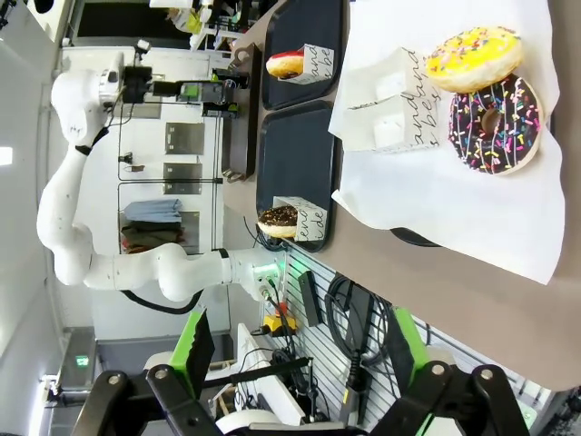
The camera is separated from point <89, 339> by 149.4 inches.
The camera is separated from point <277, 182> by 28.4 inches.
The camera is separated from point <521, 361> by 9.3 inches.
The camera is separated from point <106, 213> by 145.9 inches.
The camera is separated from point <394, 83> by 12.9 inches.
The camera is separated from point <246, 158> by 33.6 inches.
